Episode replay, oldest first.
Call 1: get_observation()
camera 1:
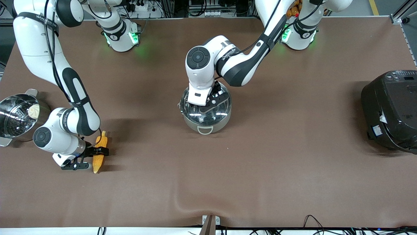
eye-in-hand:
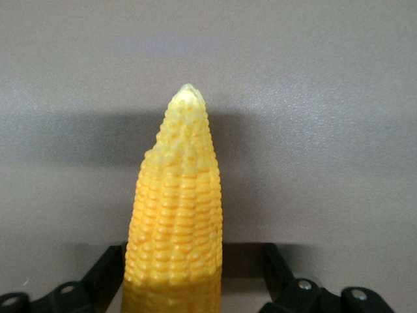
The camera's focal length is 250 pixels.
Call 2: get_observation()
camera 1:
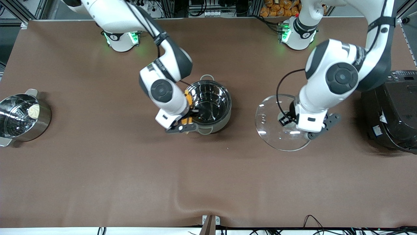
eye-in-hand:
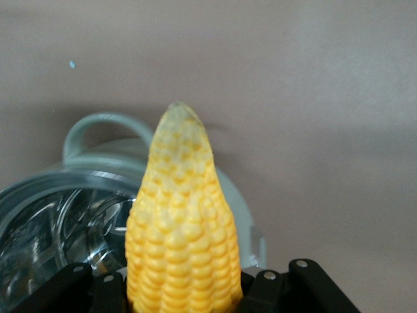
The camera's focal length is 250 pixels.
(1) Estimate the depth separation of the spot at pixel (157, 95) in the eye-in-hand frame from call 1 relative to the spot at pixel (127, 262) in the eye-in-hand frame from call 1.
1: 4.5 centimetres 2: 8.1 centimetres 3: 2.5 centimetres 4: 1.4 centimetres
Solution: 3
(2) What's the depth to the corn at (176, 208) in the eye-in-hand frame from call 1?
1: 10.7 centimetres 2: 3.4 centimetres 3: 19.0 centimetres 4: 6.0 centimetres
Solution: 1
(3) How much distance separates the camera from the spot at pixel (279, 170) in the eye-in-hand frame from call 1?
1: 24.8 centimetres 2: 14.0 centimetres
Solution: 2
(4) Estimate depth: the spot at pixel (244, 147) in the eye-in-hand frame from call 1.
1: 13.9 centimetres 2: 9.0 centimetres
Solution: 1
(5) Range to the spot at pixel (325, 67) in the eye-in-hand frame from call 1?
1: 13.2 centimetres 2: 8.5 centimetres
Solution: 1
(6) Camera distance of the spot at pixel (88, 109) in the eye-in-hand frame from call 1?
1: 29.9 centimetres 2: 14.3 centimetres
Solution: 2
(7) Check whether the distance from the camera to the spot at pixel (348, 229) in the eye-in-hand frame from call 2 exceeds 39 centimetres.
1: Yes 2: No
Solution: 2
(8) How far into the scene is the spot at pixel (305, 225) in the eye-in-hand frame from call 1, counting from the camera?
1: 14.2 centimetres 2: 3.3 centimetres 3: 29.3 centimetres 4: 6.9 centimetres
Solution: 1
